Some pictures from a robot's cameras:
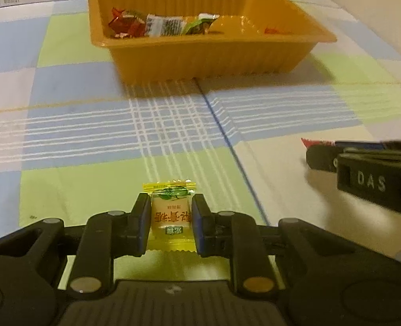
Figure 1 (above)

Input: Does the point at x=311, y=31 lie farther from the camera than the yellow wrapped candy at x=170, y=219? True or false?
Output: True
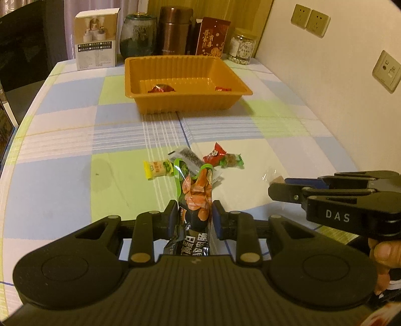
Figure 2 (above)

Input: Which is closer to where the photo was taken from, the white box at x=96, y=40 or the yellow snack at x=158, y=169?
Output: The yellow snack
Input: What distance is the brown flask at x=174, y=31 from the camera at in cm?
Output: 50.0 cm
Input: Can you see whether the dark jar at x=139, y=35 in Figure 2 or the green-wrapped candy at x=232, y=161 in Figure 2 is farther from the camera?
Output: The dark jar
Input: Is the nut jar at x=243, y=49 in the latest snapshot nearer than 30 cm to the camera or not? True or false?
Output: False
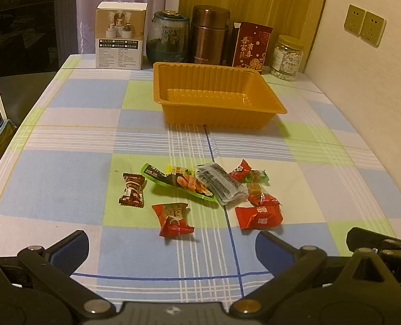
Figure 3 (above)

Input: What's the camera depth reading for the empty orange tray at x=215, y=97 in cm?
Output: 62.6 cm
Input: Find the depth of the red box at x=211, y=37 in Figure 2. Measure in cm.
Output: 55.1 cm
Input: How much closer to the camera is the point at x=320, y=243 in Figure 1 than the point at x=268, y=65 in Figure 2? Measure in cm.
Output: 61.7 cm
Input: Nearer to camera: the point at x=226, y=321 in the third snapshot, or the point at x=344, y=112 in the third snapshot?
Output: The point at x=226, y=321 in the third snapshot
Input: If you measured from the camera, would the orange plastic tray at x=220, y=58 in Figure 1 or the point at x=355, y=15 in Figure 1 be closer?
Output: The orange plastic tray at x=220, y=58 in Figure 1
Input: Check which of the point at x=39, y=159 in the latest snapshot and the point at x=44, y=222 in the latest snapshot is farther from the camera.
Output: The point at x=39, y=159 in the latest snapshot
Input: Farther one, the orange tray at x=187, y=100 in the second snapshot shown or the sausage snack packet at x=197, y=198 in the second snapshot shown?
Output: The orange tray
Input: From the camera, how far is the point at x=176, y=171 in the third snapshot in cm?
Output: 40.2 cm
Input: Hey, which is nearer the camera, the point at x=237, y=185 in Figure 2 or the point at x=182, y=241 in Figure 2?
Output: The point at x=182, y=241 in Figure 2
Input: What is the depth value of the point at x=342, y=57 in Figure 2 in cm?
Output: 37.2 cm
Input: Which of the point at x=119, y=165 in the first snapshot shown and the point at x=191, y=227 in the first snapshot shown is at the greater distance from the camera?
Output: The point at x=119, y=165 in the first snapshot shown
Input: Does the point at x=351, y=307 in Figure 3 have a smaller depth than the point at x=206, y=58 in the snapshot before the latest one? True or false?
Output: True
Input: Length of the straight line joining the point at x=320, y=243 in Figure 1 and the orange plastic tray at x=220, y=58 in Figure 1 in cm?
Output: 23.9 cm
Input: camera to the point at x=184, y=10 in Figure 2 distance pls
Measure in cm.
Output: 45.3 cm
